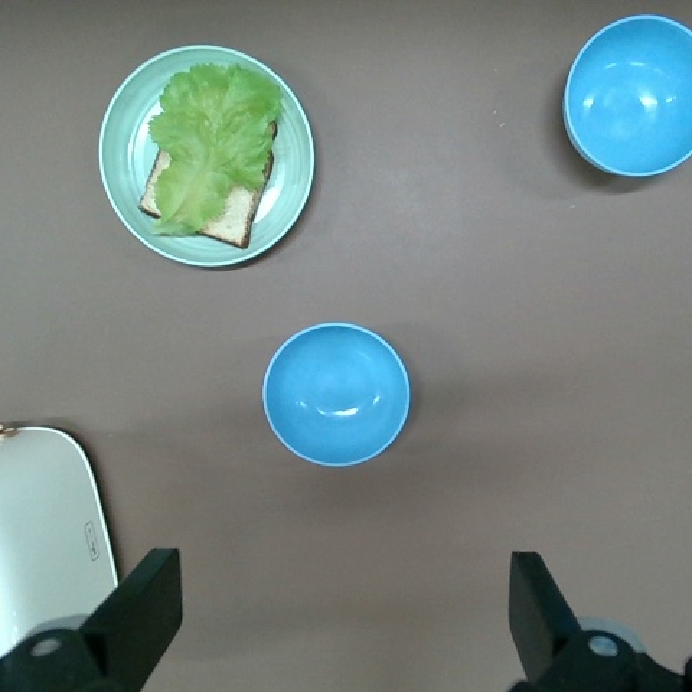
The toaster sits 15.9 inches from the gripper's fingertips.
